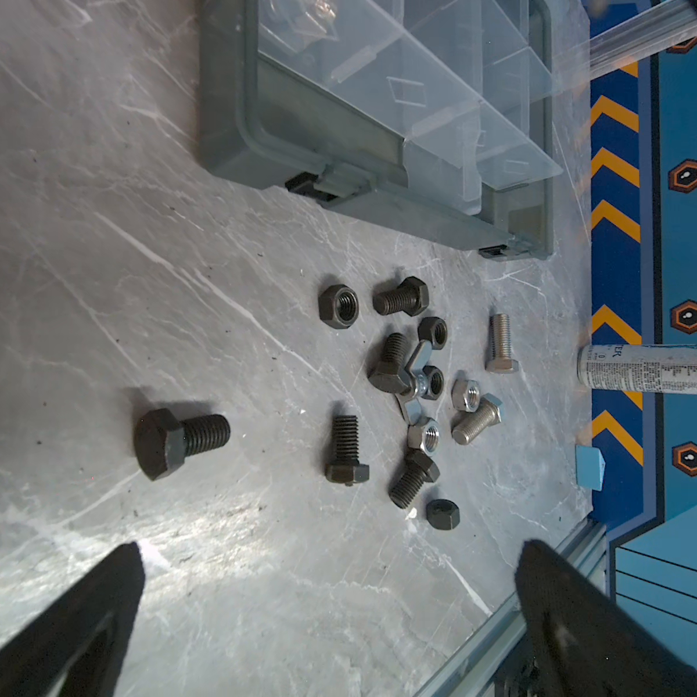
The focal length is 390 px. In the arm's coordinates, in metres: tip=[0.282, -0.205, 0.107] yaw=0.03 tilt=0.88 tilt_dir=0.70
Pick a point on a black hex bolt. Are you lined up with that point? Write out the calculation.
Black hex bolt: at (169, 439)
Where the gripper would land if lowered straight down: (170, 479)
Gap right in the image ≈ -0.009 m
Gap up in the image ≈ 0.020 m
Image right, in the arm's axes = (cos(yaw), sin(yaw)) = (cos(0.03), sin(0.03)) = (1.000, 0.030)
Image up, in the arm's axes = (-sin(yaw), cos(yaw)) = (-0.030, 1.000)
Move = gap right × image right + gap up × image up = -0.009 × (1.000, 0.030) + 0.020 × (-0.030, 1.000) = (-0.010, 0.020) m
New position = tip + move = (0.282, -0.205) + (-0.010, 0.020) = (0.272, -0.185) m
Length of the move = √((-0.010)² + 0.020²) = 0.022 m
Lined up (within 0.02 m)? 0.022 ≥ 0.02, so no
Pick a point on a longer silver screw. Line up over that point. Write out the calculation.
Longer silver screw: at (487, 415)
Where the gripper would land if lowered straight down: (170, 479)
Gap right in the image ≈ 0.249 m
Gap up in the image ≈ 0.003 m
Image right, in the arm's axes = (cos(yaw), sin(yaw)) = (cos(0.03), sin(0.03)) = (1.000, 0.030)
Image up, in the arm's axes = (-sin(yaw), cos(yaw)) = (-0.030, 1.000)
Move = gap right × image right + gap up × image up = 0.249 × (1.000, 0.030) + 0.003 × (-0.030, 1.000) = (0.249, 0.010) m
New position = tip + move = (0.282, -0.205) + (0.249, 0.010) = (0.531, -0.195) m
Length of the move = √(0.249² + 0.010²) = 0.249 m
Lined up already (within 0.02 m)? 0.249 ≥ 0.02, so no
